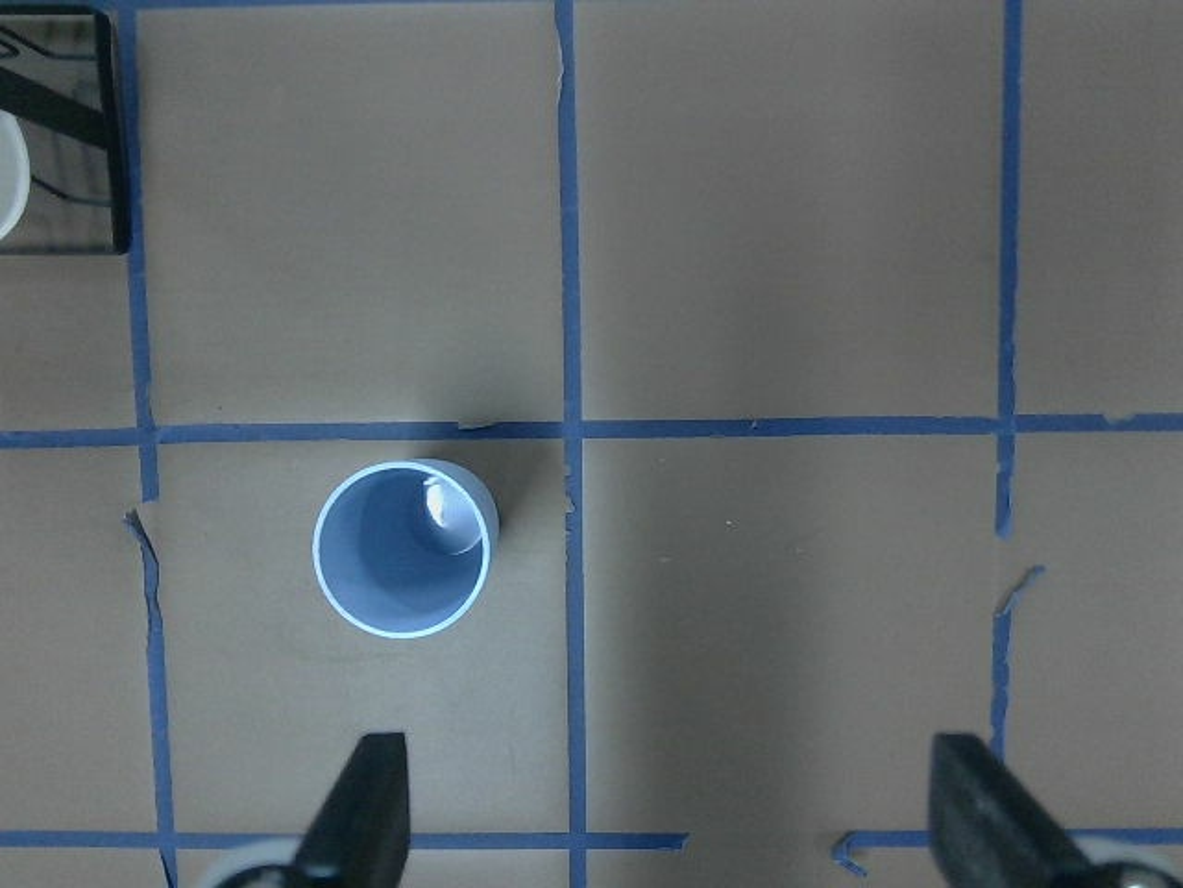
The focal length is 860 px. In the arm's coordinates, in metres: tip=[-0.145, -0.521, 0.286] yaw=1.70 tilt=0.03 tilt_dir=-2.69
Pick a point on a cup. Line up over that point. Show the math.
Cup: at (403, 541)
Going straight down, the gripper lands at: (629, 503)
Error right in the image ≈ -0.125 m
Error up in the image ≈ -0.016 m
Image right, in the arm's axes = (cos(yaw), sin(yaw)) = (cos(1.70), sin(1.70)) = (-0.129, 0.992)
Image up, in the arm's axes = (-sin(yaw), cos(yaw)) = (-0.992, -0.129)
Move = error right * image right + error up * image up = -0.125 * (-0.129, 0.992) + (-0.016) * (-0.992, -0.129) = (0.032, -0.122) m
New position = tip + move = (-0.145, -0.521) + (0.032, -0.122) = (-0.113, -0.643) m
Length of the move = sqrt(0.032^2 + (-0.122)^2) = 0.126 m
Lined up before the move (within 0.02 m)? 0.126 >= 0.02, so no
